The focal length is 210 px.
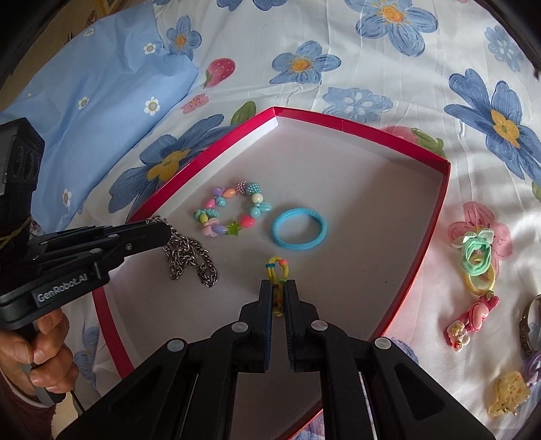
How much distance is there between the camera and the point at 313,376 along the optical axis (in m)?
0.096

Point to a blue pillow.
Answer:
[85,88]

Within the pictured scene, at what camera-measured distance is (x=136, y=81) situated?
365 mm

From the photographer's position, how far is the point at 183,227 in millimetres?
182

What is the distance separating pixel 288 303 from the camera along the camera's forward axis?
9.8 centimetres

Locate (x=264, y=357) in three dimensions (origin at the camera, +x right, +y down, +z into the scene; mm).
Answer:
(-4, 46, 67)

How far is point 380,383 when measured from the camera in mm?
48

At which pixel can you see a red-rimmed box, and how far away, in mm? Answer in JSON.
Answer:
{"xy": [432, 218], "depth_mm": 110}

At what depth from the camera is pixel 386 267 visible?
12.0 centimetres

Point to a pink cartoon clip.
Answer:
[472,318]

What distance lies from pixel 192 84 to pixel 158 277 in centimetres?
57.7

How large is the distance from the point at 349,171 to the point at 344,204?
4.0cm

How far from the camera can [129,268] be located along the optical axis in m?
0.172

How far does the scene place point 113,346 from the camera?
4.14 inches

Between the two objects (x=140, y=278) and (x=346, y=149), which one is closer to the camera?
(x=140, y=278)

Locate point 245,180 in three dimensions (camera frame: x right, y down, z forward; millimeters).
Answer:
(-27, -50, 197)

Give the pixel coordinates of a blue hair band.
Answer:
(299, 228)

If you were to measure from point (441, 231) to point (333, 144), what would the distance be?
5.36 inches

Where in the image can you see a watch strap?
[529,321]

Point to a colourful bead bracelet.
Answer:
(230, 211)

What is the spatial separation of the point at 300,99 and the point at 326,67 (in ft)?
0.346

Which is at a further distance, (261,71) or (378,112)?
(261,71)

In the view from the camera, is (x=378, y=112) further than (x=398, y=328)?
Yes
